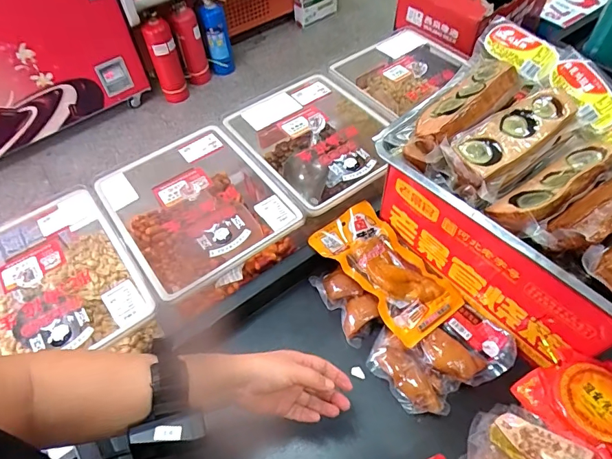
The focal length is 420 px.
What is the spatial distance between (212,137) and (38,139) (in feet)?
4.594

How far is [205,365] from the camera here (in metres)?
0.446

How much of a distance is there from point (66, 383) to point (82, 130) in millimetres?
1737

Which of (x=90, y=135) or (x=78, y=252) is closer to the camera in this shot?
(x=78, y=252)

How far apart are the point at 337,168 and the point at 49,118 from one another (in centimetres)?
154.2

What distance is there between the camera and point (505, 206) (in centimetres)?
49.3

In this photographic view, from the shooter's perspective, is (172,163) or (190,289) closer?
(190,289)

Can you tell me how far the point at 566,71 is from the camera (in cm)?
54.0

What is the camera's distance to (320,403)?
51.3 cm

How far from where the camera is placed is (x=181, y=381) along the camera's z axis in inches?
16.75

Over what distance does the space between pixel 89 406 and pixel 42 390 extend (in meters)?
0.042

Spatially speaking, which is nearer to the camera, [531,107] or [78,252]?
[531,107]

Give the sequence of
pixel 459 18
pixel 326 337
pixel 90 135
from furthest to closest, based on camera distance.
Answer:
1. pixel 90 135
2. pixel 459 18
3. pixel 326 337

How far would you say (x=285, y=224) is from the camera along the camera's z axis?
64.1 cm

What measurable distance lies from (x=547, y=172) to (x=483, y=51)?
201mm

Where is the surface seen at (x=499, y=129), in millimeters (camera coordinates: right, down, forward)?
(232, -120, 503)

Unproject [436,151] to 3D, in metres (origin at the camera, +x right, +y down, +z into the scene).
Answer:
(0.161, -0.096, 0.515)

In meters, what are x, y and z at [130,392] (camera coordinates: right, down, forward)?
(-0.166, 0.155, 0.398)

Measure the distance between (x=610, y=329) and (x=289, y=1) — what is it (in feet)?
6.122

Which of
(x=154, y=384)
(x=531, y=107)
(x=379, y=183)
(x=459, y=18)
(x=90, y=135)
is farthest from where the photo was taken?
(x=90, y=135)

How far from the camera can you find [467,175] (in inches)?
19.18

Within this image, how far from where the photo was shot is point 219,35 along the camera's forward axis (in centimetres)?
176.1

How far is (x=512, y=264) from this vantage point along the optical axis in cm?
52.0
